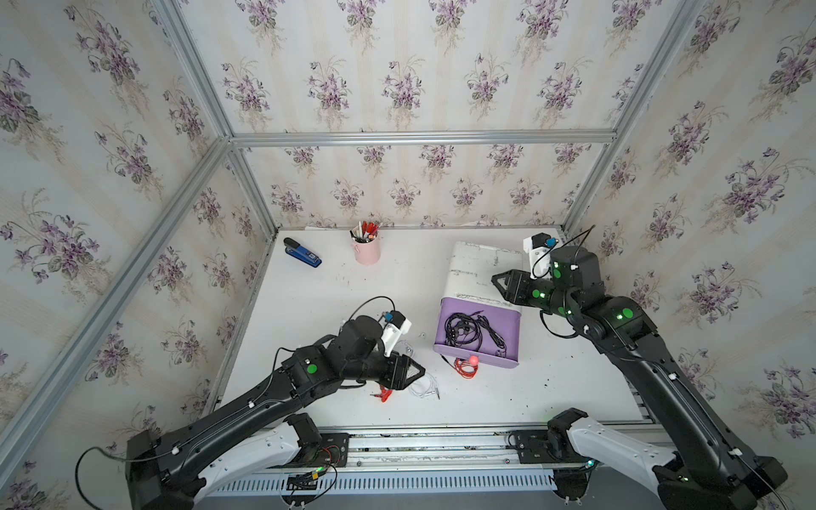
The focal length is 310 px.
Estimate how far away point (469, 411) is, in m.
0.806
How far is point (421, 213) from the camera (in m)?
1.224
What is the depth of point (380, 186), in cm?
112.9
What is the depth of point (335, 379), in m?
0.519
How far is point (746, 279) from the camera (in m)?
0.634
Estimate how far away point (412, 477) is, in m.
0.715
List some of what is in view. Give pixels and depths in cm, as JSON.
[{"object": "blue stapler", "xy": [293, 249], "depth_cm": 111.8}, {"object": "pink pen cup", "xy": [366, 254], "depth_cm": 112.3}, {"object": "aluminium front rail", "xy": [373, 447], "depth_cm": 76.3}, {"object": "red wired earphones coiled", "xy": [468, 368], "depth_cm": 88.0}, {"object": "red scissors in cup", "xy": [370, 228], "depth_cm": 106.2}]
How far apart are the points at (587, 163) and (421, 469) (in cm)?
105.2
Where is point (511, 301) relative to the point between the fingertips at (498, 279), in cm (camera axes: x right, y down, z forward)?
-0.6, 3.3, -10.4
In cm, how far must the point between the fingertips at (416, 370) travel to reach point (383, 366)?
11.1
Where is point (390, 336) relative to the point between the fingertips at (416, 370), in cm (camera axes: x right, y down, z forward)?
-5.6, -8.7, -4.3
